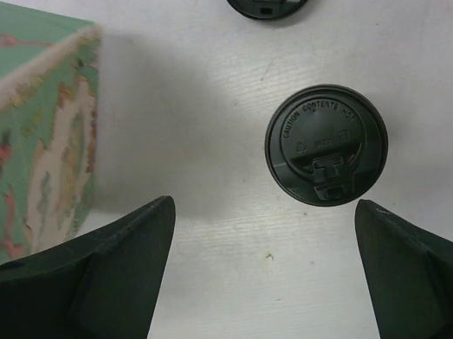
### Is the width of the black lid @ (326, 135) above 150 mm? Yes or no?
No

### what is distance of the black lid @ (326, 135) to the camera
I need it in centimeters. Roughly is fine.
24 cm

